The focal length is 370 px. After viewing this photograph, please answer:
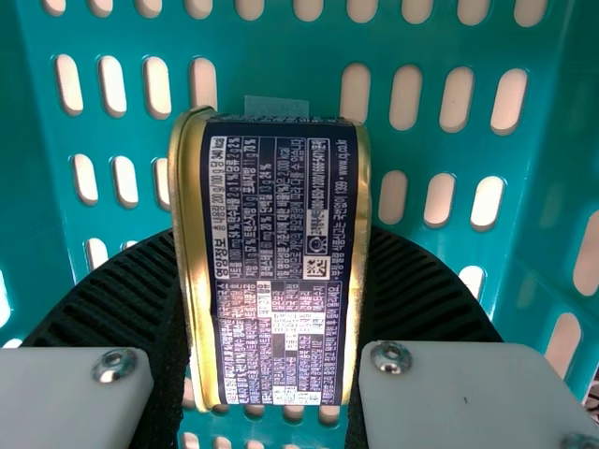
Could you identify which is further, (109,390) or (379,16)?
(379,16)

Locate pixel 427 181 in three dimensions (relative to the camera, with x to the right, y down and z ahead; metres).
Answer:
(0.047, -0.014, 0.134)

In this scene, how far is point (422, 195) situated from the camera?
0.447 feet

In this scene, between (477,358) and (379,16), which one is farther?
(379,16)

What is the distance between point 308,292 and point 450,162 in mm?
74

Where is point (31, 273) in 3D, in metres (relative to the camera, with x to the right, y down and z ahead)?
(-0.103, 0.021, 0.139)

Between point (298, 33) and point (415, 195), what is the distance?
0.231ft

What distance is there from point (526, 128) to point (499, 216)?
33 millimetres

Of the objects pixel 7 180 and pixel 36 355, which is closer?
pixel 36 355

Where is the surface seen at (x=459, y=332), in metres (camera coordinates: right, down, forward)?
(0.036, 0.025, 0.081)

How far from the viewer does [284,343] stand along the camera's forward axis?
102mm

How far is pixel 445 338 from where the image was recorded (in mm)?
80

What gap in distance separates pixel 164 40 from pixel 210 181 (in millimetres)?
67

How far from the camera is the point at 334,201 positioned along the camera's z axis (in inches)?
3.57

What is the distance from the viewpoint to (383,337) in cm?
8.2

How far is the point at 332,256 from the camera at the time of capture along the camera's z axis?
9.4 cm

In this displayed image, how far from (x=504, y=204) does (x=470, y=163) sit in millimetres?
22

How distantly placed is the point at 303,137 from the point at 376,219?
62mm

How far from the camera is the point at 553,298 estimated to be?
0.129 meters

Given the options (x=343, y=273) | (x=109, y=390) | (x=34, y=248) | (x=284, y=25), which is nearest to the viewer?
(x=109, y=390)

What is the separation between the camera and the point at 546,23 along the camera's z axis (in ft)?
0.373

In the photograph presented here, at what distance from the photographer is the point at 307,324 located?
9.9 cm

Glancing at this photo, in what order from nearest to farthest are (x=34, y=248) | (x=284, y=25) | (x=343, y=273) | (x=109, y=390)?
(x=109, y=390) → (x=343, y=273) → (x=284, y=25) → (x=34, y=248)
